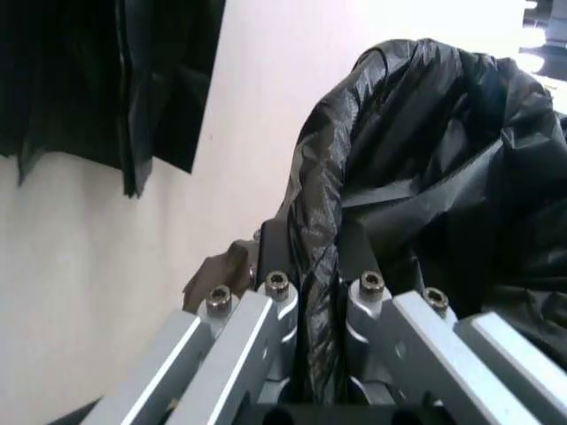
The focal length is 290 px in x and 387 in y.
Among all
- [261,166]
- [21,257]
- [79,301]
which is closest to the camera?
[21,257]

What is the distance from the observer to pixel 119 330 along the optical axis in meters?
0.507

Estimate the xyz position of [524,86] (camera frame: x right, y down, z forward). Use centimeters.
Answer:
(14.6, -5.9, 17.0)

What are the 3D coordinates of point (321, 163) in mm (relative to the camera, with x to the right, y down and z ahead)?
(15, -15, 108)

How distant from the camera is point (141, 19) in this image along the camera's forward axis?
0.316 meters

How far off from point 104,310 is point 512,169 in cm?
55.1

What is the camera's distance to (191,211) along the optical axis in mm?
551

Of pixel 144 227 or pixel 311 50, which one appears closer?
pixel 144 227

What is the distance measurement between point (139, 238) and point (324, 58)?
52.9cm

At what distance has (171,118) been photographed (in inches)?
16.58

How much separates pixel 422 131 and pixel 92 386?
23.44 inches

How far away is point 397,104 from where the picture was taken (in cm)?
16.0

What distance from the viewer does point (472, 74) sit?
0.173m

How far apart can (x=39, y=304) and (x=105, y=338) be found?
4.82 inches

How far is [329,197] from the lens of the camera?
0.339ft

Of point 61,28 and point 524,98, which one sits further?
point 61,28

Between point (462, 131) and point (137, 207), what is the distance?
45.2 centimetres

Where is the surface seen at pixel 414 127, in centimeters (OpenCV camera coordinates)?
(7.9, -3.9, 16.9)

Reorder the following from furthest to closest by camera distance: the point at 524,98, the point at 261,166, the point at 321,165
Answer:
the point at 261,166, the point at 524,98, the point at 321,165

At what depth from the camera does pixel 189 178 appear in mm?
523

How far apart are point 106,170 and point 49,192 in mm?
72

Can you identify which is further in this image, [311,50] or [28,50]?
[311,50]

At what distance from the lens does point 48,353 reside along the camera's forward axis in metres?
0.426
